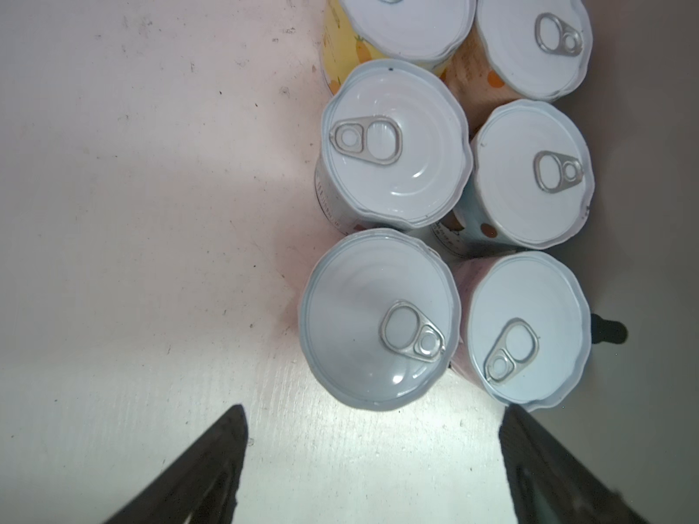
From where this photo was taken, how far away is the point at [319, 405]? About 18.3 cm
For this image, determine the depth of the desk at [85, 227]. About 16.9 cm
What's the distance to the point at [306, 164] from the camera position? About 18.9 cm
